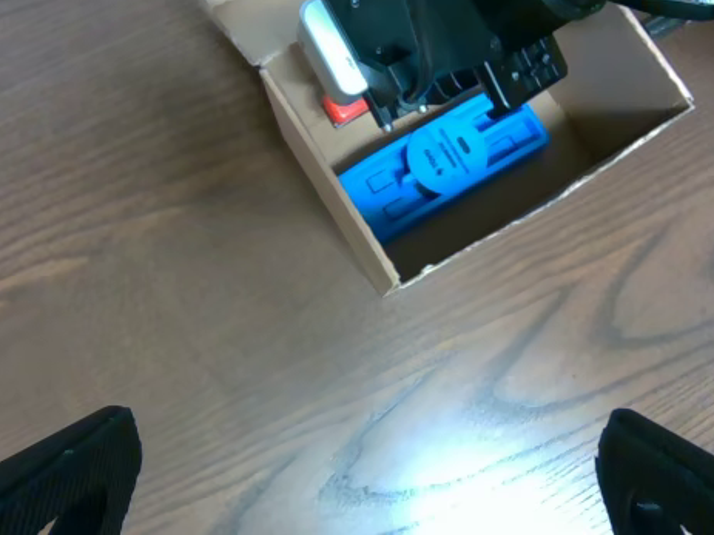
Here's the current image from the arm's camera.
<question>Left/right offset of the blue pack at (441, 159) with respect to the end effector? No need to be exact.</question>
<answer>Should be 5 cm right.</answer>
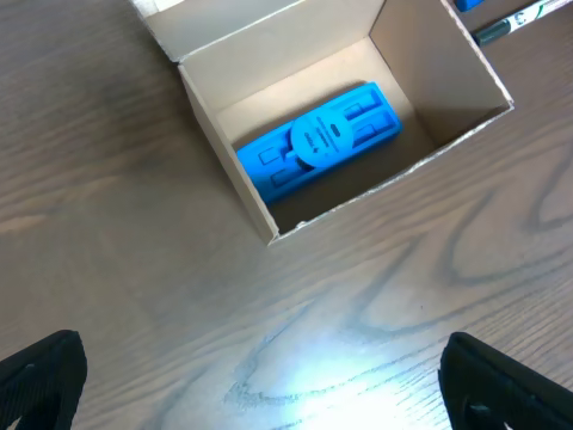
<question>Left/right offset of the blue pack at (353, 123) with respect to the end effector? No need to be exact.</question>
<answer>Should be 8 cm right.</answer>
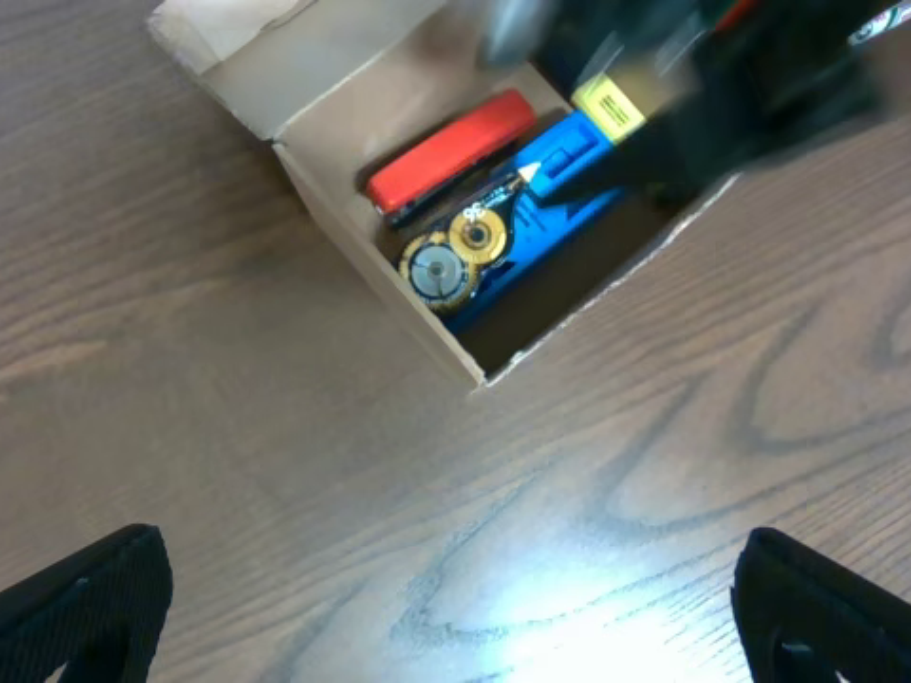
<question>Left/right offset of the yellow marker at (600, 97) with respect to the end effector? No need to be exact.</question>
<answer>Should be 9 cm right.</answer>
